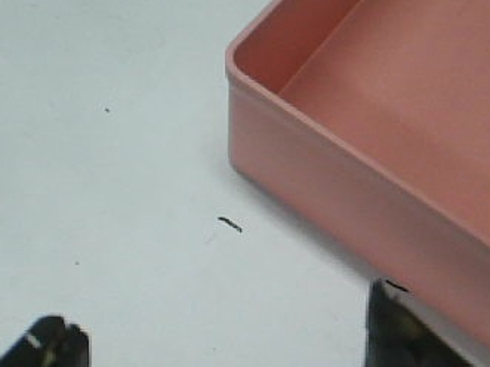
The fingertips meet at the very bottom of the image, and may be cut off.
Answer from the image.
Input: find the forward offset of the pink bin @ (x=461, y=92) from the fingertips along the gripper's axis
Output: 35 cm.
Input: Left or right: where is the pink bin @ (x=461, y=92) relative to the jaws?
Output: Right.
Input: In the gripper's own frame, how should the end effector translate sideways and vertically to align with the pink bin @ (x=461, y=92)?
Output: 15 cm to the right, 5 cm down.
